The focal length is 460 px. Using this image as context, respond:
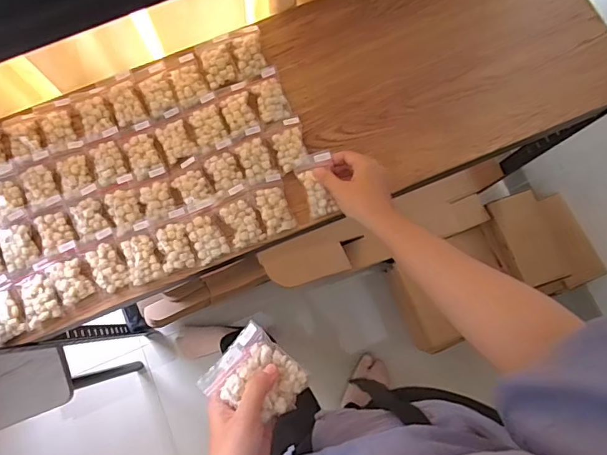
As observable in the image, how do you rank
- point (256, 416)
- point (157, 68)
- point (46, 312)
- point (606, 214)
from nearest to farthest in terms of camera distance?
point (256, 416) → point (46, 312) → point (157, 68) → point (606, 214)

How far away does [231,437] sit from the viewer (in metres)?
0.356

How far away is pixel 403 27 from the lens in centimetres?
64.7

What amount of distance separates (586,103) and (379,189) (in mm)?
351

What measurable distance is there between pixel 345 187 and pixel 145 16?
0.380 m

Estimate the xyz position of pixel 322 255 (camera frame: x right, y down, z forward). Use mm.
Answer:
(38, 61, 1010)

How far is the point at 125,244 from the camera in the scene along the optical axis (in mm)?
557

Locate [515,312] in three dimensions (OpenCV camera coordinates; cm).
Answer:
(16.7, 6.7, 38.5)

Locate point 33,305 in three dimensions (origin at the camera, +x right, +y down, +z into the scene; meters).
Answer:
(-0.324, 0.094, 0.530)

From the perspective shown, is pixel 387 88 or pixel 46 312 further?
pixel 387 88

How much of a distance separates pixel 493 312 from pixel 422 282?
0.067 metres

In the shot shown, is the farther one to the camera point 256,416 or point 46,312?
point 46,312

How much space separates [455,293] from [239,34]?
43.9 cm

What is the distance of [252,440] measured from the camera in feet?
1.167

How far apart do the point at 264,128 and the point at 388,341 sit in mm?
1274

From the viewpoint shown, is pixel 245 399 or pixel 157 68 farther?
pixel 157 68

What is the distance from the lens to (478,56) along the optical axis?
25.55 inches

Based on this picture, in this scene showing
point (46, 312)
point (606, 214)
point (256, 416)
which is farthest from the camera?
point (606, 214)

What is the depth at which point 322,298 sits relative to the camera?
2.154 m

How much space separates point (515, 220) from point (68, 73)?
938mm

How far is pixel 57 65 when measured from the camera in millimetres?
584

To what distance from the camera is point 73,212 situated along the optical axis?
565 millimetres

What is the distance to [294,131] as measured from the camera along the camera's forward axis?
593 mm
